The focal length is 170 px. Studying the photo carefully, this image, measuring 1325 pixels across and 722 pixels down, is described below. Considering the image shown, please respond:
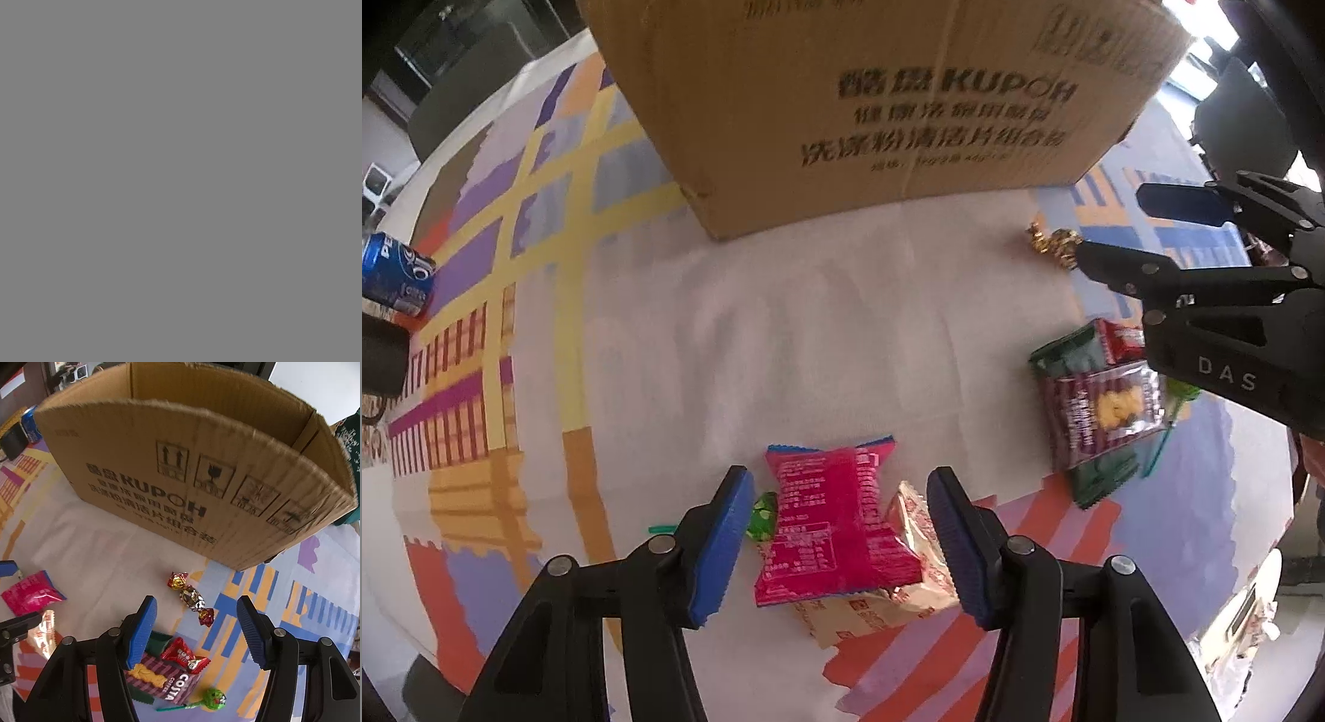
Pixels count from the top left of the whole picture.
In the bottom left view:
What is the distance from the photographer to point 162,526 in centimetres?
15.9

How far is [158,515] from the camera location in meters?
0.140

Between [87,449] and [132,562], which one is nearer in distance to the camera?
[87,449]

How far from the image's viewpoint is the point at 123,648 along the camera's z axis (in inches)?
2.60

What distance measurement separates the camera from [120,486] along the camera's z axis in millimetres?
122

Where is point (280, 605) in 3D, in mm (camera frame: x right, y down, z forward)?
(119, 75, 167)

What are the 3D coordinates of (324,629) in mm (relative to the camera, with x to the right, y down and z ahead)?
(202, 121, 152)

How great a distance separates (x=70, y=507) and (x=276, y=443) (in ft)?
0.804

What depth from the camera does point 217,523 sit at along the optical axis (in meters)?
0.108

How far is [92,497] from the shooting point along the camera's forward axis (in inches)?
6.77

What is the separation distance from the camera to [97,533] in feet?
0.621

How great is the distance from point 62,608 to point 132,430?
7.64 inches

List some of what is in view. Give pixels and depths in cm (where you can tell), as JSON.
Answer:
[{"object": "black mug", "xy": [13, 442]}, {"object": "red candy", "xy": [185, 657], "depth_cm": 13.2}, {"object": "pink packet", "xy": [30, 594]}, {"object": "Costa Coffee packet", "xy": [164, 681], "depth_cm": 11.9}, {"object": "green lollipop", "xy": [215, 698], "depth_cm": 11.0}]

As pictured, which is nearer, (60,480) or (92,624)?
(92,624)

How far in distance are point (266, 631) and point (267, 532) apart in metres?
0.055

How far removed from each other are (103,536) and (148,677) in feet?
0.522

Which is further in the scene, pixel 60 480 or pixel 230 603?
pixel 60 480

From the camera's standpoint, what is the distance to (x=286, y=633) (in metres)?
0.063
